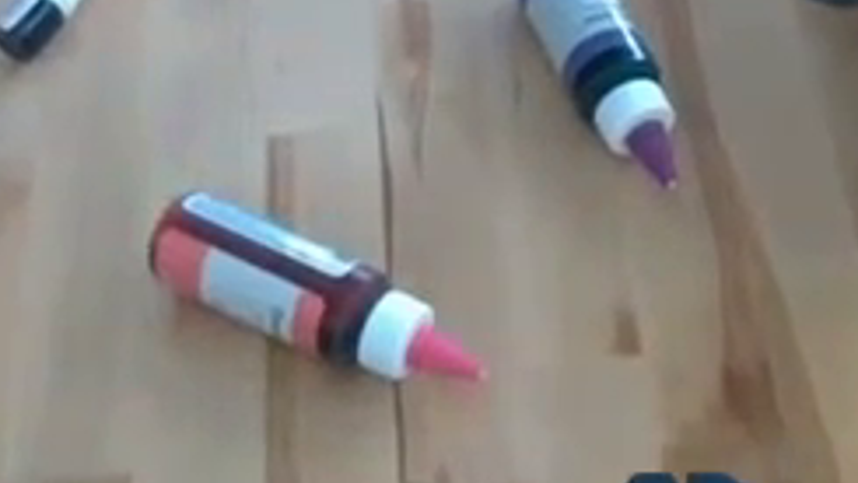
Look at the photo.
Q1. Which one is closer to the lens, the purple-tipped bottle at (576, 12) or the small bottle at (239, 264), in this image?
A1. It's the small bottle.

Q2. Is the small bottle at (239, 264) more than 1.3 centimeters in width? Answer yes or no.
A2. Yes

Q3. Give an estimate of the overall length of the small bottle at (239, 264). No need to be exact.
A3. It's 5 inches long.

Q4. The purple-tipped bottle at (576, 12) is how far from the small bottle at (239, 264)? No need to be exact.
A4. ~6 inches

